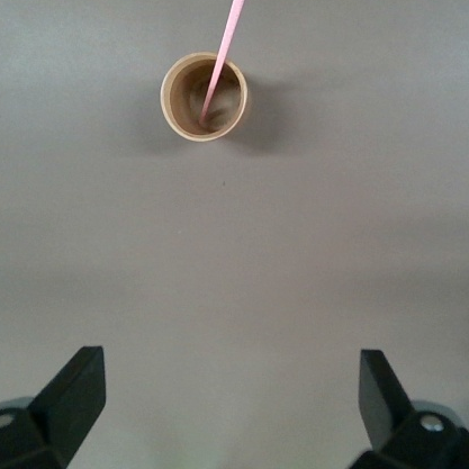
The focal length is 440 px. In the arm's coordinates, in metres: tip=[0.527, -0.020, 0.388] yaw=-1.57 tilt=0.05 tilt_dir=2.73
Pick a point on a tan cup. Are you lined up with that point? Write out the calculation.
Tan cup: pixel (186, 83)
Going straight down, the gripper lands at: (259, 197)
Offset right in the image ≈ -0.074 m
Offset up in the image ≈ 0.134 m
Image right, in the arm's axes = (cos(yaw), sin(yaw)) = (cos(-1.57), sin(-1.57)) = (0.001, -1.000)
Image up, in the arm's axes = (-sin(yaw), cos(yaw)) = (1.000, 0.001)
Move = offset right × image right + offset up × image up = -0.074 × (0.001, -1.000) + 0.134 × (1.000, 0.001) = (0.134, 0.074) m
Target = tip + move = (0.527, -0.020) + (0.134, 0.074) = (0.661, 0.054) m
Distance to move = √(0.134² + 0.074²) = 0.153 m
Lined up (within 0.02 m)? 0.153 ≥ 0.02, so no
